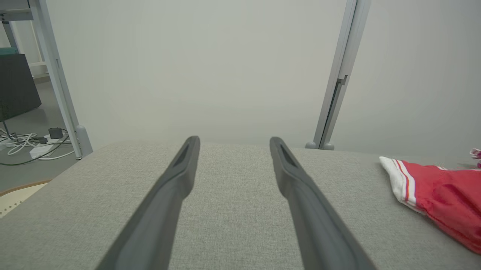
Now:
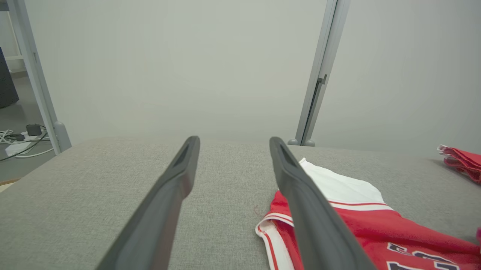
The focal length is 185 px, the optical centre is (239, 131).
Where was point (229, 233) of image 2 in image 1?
[258, 243]
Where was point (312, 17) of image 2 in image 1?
[332, 16]
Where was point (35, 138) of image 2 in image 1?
[57, 141]
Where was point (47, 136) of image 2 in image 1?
[68, 139]
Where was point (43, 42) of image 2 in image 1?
[65, 49]
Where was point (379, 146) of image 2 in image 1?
[402, 149]
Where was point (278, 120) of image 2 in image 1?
[295, 122]
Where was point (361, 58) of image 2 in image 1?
[383, 57]
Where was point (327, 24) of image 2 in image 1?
[348, 23]
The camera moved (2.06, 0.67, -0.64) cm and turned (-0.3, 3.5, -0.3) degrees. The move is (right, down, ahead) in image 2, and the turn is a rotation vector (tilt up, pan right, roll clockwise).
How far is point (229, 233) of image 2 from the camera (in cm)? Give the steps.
Same point in image 1: (258, 243)
Lens distortion: small
Without the rotation = (258, 243) rotated by (0.3, -3.5, 0.3) degrees = (246, 241)
Shift in x = 246 - 229 = 17 px
Pixels from centre = 246 - 239 = 7 px
Depth = (focal length * move right - pixels from centre * move ahead) / shift = (185 * 2.06 - 7 * (-0.64)) / 17 = (381.1 - (-4.48)) / 17 = 385.58 / 17 = 22.7 cm
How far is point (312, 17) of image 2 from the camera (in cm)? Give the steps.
Same point in image 1: (332, 16)
Lens distortion: small
Without the rotation = (332, 16) rotated by (0.3, -3.5, 0.3) degrees = (319, 18)
Shift in x = 319 - 312 = 7 px, too small to triangulate
Depth by eye: about 55.6 cm
